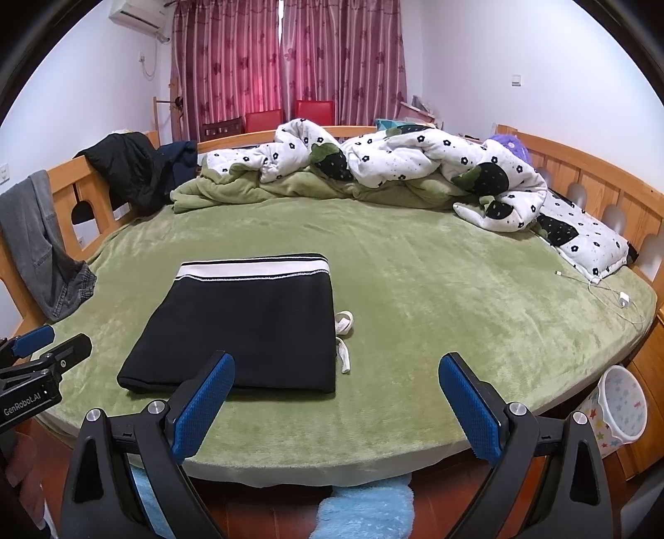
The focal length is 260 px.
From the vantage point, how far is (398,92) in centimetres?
202.9

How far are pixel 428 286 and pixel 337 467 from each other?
0.361m

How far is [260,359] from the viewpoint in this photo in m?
0.302

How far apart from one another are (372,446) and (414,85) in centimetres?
293.5

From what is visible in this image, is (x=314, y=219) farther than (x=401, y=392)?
Yes

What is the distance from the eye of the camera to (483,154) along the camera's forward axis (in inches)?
26.48

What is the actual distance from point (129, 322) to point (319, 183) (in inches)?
29.90

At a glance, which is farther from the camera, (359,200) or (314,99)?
(314,99)

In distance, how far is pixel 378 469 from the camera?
253 mm

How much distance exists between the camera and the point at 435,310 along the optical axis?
422 mm

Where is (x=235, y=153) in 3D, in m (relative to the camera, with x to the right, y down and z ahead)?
(-0.467, -0.599, 1.008)

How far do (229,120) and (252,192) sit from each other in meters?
1.736

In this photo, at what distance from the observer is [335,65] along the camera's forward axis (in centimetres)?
179.5

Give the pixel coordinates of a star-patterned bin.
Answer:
[622,408]

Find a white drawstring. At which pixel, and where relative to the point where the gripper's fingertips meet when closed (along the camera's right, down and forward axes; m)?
[346, 360], offset (0.012, 0.069, 0.209)

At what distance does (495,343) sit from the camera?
350 mm

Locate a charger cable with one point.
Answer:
(614, 296)

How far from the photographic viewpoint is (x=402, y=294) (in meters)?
0.463

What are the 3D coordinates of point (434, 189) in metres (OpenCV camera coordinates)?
(0.331, -0.318, 0.785)

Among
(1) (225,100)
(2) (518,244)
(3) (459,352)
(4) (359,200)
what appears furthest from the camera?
(1) (225,100)
